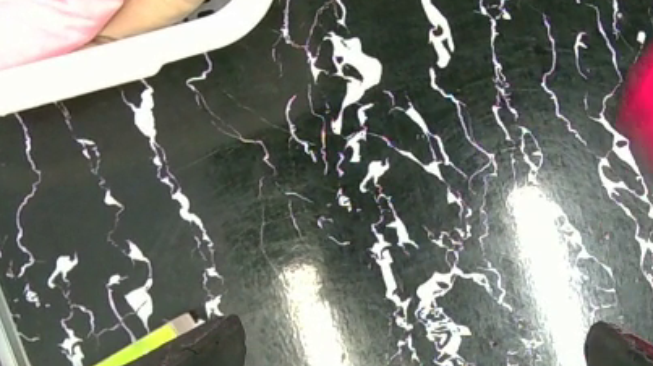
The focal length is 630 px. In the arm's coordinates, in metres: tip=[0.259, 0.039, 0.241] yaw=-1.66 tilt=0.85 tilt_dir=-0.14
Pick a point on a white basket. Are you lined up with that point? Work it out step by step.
White basket: pixel (239, 4)
Going straight down, the gripper lands at: (392, 281)
Error right in the picture ≈ -0.070 m
Error up in the picture ≈ 0.123 m
Picture right, in the arm's axes = (cos(yaw), sin(yaw)) = (cos(-1.66), sin(-1.66)) = (-0.089, -0.996)
Picture up, in the arm's axes = (-sin(yaw), cos(yaw)) = (0.996, -0.089)
Move = error right × picture right + error up × picture up = -0.070 × (-0.089, -0.996) + 0.123 × (0.996, -0.089) = (0.129, 0.059) m
New position = tip + move = (0.259, 0.039) + (0.129, 0.059) = (0.388, 0.098) m
Distance to move = √(0.129² + 0.059²) = 0.142 m
Lined up (within 0.02 m)? 0.142 ≥ 0.02, so no
